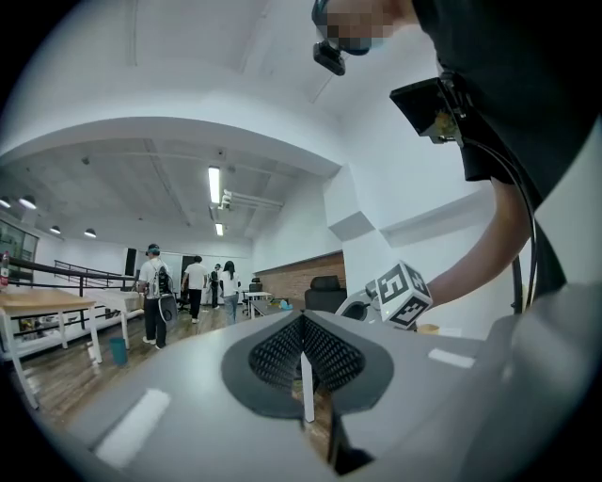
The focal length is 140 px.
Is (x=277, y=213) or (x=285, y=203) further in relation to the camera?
(x=277, y=213)

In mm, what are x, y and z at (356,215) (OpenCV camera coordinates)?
(438, -214, 1077)

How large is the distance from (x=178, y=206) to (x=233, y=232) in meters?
2.26

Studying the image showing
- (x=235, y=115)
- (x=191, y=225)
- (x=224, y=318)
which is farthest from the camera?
(x=191, y=225)

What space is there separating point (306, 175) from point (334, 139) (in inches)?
41.26

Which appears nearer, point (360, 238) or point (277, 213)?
point (360, 238)

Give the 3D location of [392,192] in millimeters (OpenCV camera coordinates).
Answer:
(711, -384, 959)

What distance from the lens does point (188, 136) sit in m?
0.75

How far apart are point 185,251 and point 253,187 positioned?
382.2cm

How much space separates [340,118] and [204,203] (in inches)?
164.10

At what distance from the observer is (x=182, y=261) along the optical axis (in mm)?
4442

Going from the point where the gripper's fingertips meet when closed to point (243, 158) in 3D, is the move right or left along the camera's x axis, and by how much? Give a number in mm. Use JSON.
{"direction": "left", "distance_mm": 1050}

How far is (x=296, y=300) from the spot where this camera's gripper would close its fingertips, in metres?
2.37

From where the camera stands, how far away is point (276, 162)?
2365 mm

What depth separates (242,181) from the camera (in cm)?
297.4

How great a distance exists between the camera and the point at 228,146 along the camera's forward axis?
932 millimetres

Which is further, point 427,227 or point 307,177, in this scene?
point 307,177

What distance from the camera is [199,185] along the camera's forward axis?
9.883 feet

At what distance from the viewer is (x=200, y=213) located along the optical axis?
4.25 metres

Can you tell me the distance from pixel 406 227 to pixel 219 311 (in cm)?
533.9

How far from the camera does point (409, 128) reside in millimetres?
778

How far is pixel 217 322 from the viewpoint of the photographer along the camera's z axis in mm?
3025

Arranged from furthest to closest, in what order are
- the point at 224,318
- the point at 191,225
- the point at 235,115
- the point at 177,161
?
the point at 191,225 > the point at 224,318 > the point at 177,161 > the point at 235,115

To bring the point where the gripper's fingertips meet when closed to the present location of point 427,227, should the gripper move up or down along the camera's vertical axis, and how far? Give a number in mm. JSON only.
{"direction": "up", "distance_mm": 162}

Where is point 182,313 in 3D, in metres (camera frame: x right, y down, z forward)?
(-3.539, 2.164, 3.289)

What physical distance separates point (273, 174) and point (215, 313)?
433.0cm

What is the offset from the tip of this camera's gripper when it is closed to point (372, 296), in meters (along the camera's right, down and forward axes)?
(0.122, 0.044, 0.121)
